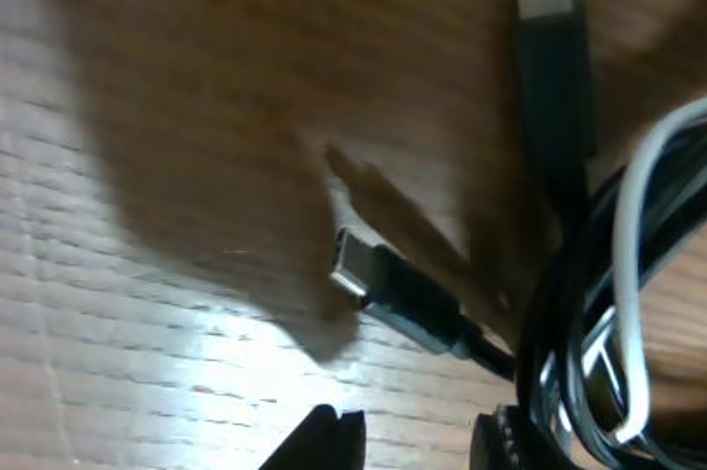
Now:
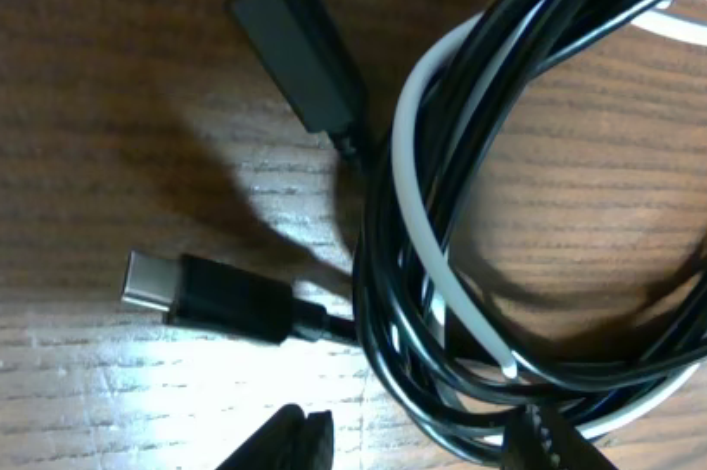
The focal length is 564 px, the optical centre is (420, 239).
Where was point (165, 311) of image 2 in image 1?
[360, 295]
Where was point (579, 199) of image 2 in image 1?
out of view
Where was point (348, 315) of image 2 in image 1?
[500, 345]
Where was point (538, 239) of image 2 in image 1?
[693, 312]
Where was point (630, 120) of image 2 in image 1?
out of view
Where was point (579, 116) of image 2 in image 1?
out of view
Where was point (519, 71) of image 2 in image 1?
out of view
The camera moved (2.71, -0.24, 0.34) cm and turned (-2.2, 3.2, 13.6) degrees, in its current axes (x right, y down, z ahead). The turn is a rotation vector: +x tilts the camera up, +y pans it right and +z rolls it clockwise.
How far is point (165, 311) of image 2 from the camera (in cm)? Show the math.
Match in image 1: (360, 295)
Lens distortion: small
With the camera's turn undone = (360, 295) rotated by (2.2, -3.2, -13.6) degrees = (341, 290)
Disparity in x = 341 − 165 = 176 px
Pixels from centre = 341 − 420 = -79 px
Depth = (focal length × move right − pixels from centre × move ahead) ÷ disparity = (564 × 2.71 − (-79) × 0.34) ÷ 176 = (1528.44 − (-26.86)) ÷ 176 = 1555.3 ÷ 176 = 8.8 cm
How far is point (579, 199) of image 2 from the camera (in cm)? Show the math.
Match in image 1: out of view, so can't triangulate
Depth ≈ 11.5 cm
